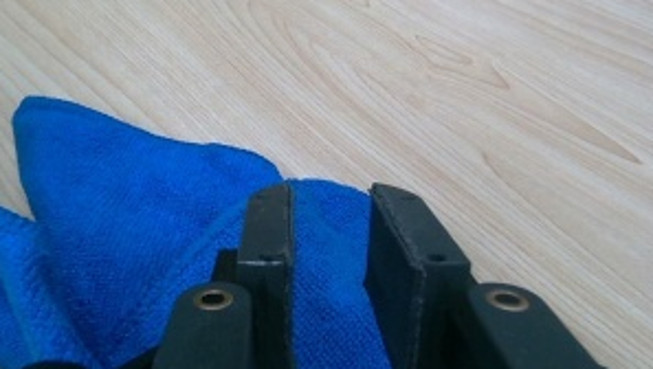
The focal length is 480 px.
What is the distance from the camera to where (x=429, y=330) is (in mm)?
78

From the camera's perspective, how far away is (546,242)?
0.213 metres

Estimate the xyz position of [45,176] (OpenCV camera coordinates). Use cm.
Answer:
(-11.7, -0.3, 19.0)

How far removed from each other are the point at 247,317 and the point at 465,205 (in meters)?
0.174

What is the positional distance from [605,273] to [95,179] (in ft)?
0.713

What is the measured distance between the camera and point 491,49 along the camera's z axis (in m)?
0.285

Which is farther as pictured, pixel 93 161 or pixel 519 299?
pixel 93 161

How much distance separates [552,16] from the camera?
12.05 inches

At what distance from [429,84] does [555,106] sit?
0.066 m

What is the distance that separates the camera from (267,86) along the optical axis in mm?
258

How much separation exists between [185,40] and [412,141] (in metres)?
0.144

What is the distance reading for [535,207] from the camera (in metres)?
0.224

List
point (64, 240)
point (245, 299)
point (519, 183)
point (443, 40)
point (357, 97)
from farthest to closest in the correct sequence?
point (443, 40) → point (357, 97) → point (519, 183) → point (64, 240) → point (245, 299)

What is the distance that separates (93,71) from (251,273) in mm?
231

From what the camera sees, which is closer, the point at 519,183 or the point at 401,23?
the point at 519,183

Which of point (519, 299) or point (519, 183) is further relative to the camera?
point (519, 183)

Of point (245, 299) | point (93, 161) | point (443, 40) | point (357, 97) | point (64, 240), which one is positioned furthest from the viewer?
point (443, 40)

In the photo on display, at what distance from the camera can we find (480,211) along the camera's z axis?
0.220 m

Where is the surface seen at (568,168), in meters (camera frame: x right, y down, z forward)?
(0.115, -0.008, 0.238)

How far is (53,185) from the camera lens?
18.9 centimetres

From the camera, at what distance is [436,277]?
76 mm

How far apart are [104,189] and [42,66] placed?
117 mm

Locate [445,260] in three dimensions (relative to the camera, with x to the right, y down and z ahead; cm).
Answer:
(1.9, 1.2, 7.7)
